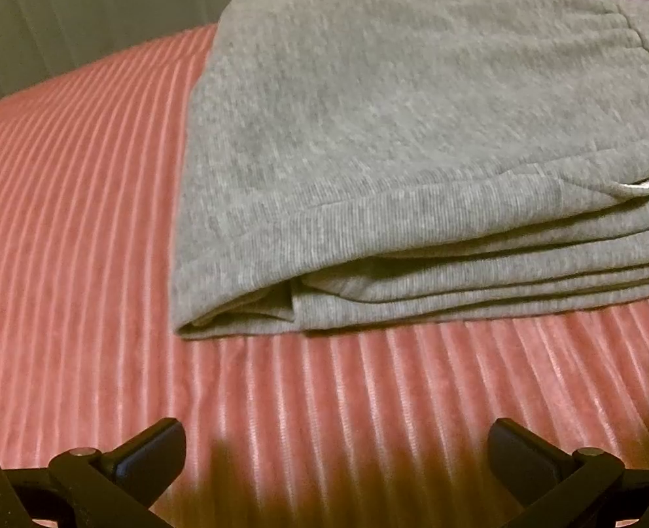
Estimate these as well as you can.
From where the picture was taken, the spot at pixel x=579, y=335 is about twenty centimetres away.
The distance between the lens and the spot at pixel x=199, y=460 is nineteen centimetres.
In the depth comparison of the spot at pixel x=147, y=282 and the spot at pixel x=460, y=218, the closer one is the spot at pixel x=460, y=218.
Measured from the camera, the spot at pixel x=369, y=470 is eighteen centimetres away.
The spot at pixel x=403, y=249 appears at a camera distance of nineteen centimetres.
